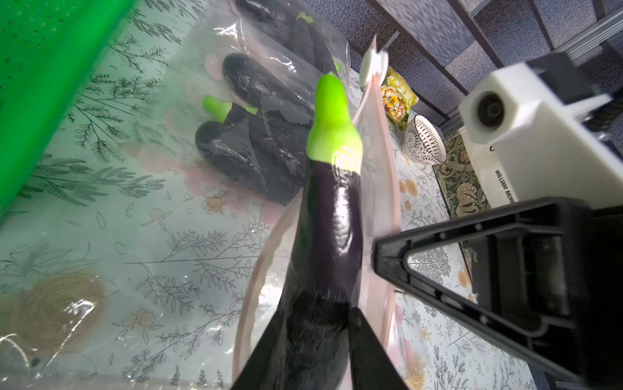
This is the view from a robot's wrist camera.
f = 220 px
Tell me if the gripper is on the right or left side of the green plastic basket at 55,34 as shown in the photo.
Answer: Right.
If the robot picked up the dark eggplant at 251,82, would it need to carry it left or right to reach the green plastic basket at 55,34?
Answer: Left.
In camera depth, does carrying the dark eggplant to the green plastic basket at 55,34 take it farther from the lens or closer to the lens?
Answer: Closer.
